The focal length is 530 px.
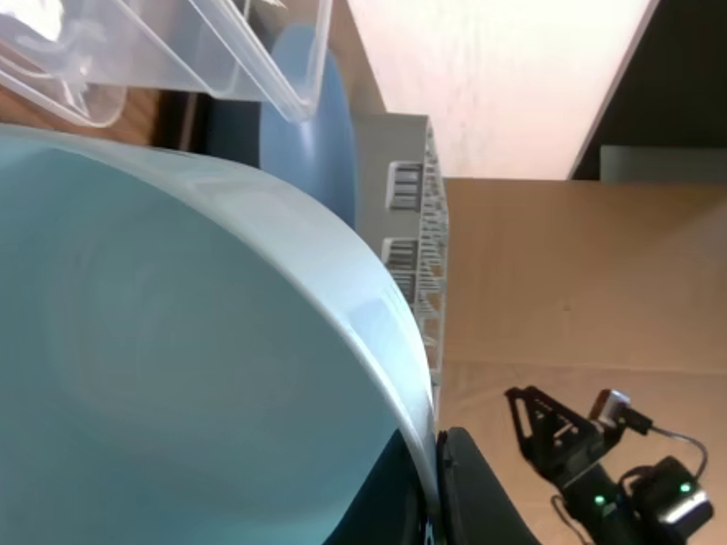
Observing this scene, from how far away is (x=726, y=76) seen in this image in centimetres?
92.4

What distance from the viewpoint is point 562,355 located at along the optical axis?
1.08 metres

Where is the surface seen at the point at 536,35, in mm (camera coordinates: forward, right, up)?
(654, 221, 304)

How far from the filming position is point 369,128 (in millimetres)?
657

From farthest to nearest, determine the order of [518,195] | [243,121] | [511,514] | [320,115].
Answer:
1. [518,195]
2. [320,115]
3. [243,121]
4. [511,514]

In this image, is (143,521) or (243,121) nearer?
(143,521)

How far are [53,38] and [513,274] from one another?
1033mm

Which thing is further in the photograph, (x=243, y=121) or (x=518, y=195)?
(x=518, y=195)

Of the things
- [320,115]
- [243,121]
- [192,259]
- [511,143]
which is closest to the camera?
[192,259]

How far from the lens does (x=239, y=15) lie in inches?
6.02

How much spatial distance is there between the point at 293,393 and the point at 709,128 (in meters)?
1.18

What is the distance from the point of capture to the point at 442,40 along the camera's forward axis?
68.8 centimetres

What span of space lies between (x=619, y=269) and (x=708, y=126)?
0.34m

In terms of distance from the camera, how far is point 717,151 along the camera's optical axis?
3.605ft

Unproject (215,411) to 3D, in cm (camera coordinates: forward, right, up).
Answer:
(14.8, -3.9, -3.7)

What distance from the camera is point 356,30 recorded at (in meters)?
0.68

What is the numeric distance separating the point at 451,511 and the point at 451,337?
3.582 feet

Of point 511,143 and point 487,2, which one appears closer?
point 487,2

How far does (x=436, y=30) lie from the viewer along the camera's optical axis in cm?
67.0

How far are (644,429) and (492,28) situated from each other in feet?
1.69

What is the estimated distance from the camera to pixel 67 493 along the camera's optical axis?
0.14 meters

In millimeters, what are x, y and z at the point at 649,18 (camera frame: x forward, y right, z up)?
(605, 348, 310)

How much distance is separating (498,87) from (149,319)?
2.501 ft
